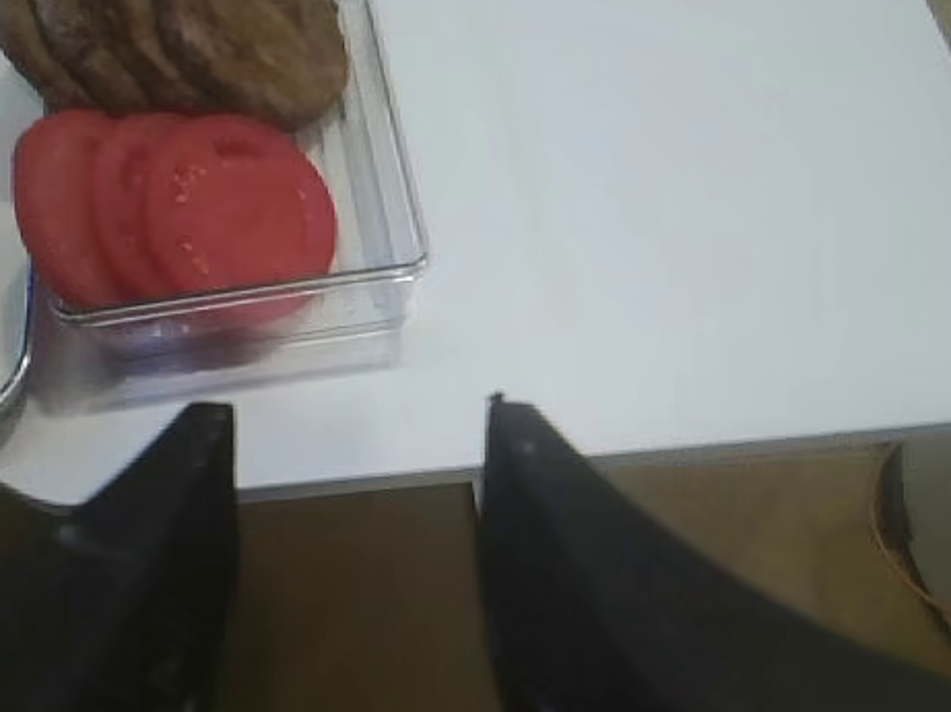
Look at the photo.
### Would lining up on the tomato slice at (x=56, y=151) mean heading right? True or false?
false

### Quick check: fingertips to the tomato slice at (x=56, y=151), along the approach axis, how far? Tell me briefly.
Roughly 24.0 centimetres.

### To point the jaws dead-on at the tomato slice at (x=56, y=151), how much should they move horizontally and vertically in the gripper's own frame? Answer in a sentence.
The gripper should go 10.5 centimetres to the left and 2.3 centimetres down.

